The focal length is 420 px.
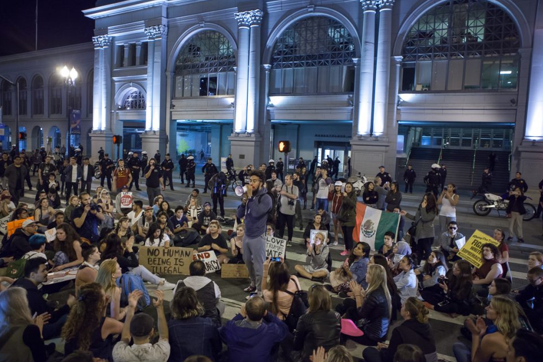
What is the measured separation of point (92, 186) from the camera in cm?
2341

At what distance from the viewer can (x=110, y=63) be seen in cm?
3588

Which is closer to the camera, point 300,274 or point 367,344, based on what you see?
point 367,344

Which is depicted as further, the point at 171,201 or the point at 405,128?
the point at 405,128

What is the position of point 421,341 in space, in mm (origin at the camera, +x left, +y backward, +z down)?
(-1576, -4398, 1683)

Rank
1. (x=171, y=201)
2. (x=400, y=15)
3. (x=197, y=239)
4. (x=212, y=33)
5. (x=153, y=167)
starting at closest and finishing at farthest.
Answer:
(x=197, y=239)
(x=153, y=167)
(x=171, y=201)
(x=400, y=15)
(x=212, y=33)

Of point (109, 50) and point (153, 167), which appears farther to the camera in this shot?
point (109, 50)

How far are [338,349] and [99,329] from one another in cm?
262

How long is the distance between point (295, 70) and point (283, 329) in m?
24.7

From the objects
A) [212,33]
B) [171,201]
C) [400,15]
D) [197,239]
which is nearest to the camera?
[197,239]

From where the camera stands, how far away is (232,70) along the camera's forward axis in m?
30.0

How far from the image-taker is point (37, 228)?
10149 millimetres

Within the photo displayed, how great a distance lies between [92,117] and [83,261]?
39.0 meters

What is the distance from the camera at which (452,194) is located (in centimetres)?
1110

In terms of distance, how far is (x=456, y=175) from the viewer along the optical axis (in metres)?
28.6

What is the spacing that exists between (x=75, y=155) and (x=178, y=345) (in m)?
31.8

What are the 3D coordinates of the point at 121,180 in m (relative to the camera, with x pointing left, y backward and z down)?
(5.67, -15.86, -0.01)

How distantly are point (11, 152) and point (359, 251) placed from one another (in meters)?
32.0

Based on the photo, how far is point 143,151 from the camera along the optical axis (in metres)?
32.7

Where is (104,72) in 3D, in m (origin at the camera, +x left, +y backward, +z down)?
(14.22, -35.88, -9.28)

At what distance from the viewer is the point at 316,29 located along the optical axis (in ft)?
86.6

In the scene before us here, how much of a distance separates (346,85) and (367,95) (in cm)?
256

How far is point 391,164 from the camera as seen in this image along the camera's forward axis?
24026 mm
